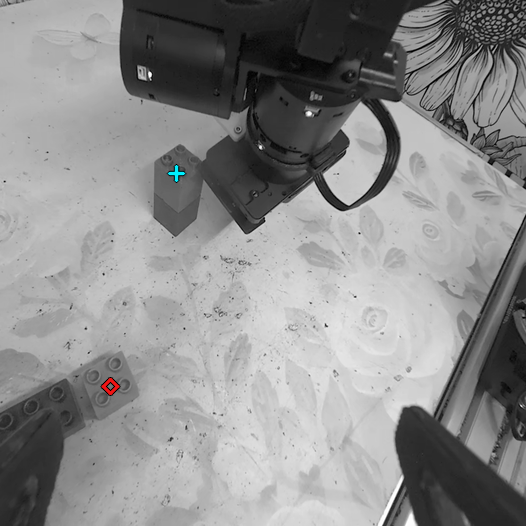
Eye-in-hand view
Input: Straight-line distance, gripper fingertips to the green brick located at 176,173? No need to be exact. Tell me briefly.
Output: 9 inches.
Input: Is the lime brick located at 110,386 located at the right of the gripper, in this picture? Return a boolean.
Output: false
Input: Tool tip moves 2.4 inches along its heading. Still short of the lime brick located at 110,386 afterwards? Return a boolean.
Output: true
